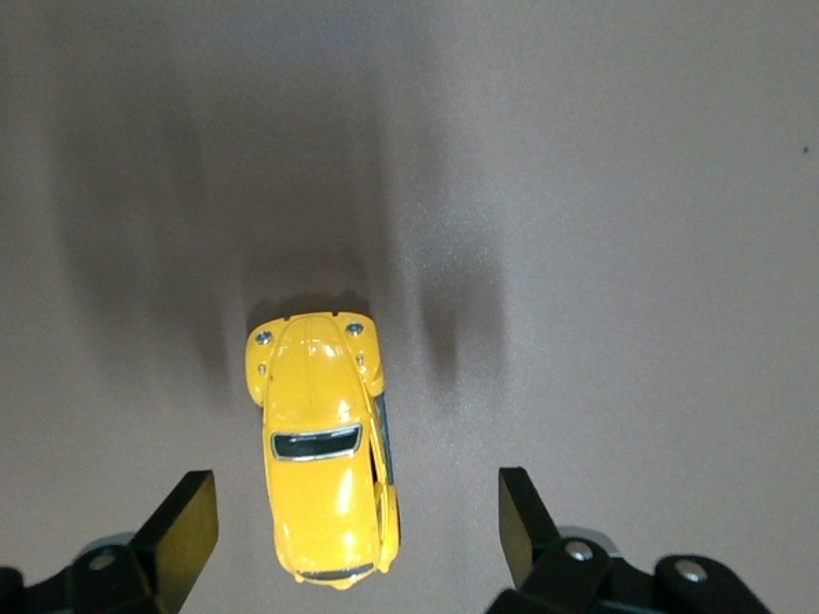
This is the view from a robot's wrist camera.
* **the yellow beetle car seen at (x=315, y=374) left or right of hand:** left
